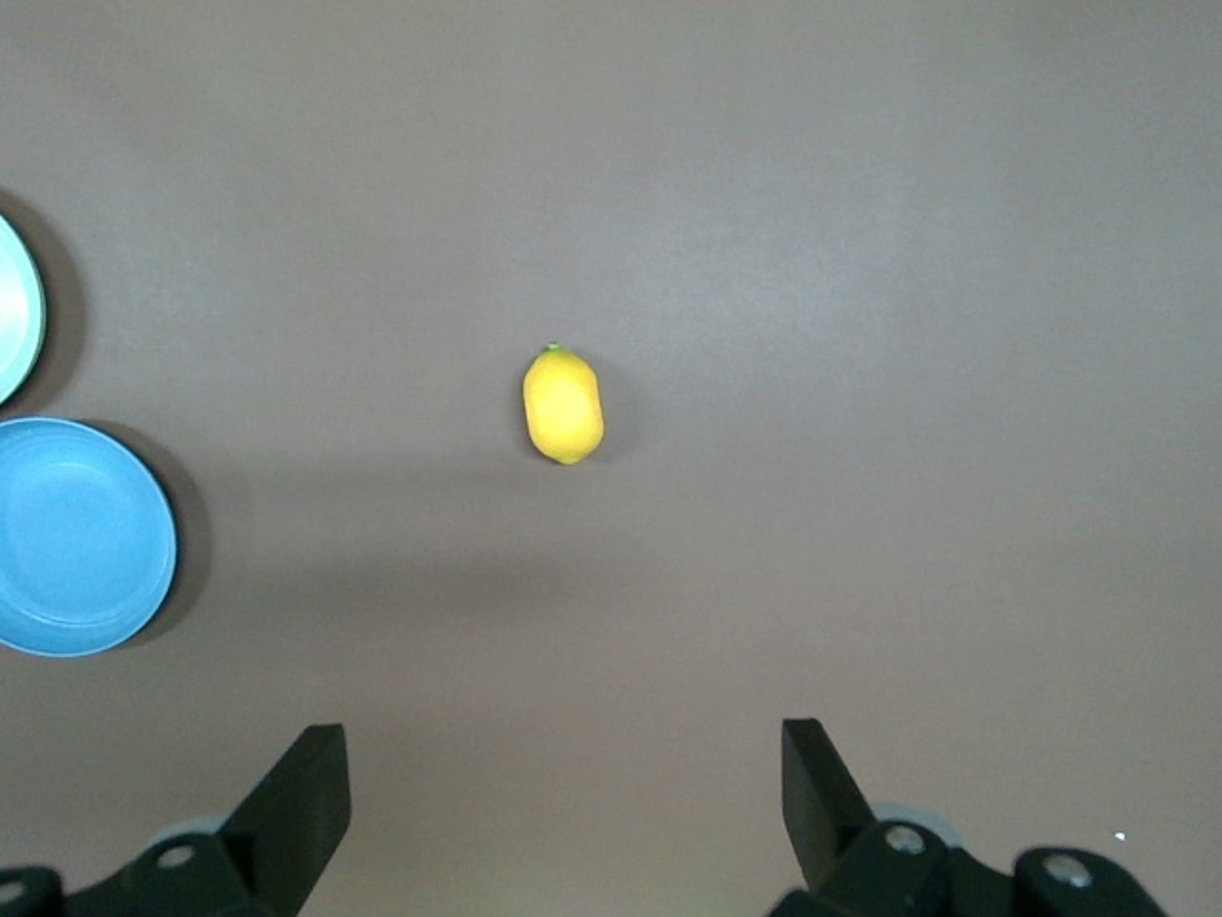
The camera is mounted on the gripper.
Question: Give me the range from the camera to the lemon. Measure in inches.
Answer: It's about 21.2 in away.

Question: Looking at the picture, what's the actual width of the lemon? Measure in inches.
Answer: Just about 2.1 in.

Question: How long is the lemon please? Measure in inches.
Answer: 3.7 in end to end.

